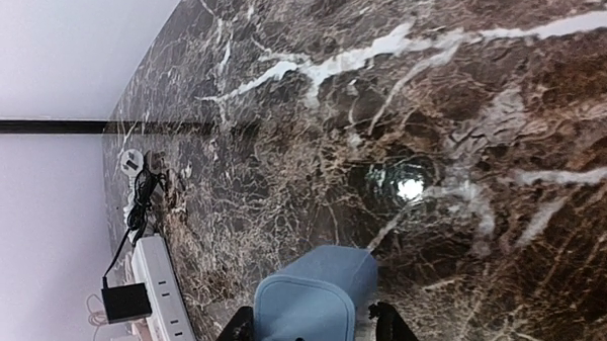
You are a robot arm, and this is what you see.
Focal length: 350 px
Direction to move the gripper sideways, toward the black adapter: left.
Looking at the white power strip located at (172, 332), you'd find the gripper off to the right in this shot.
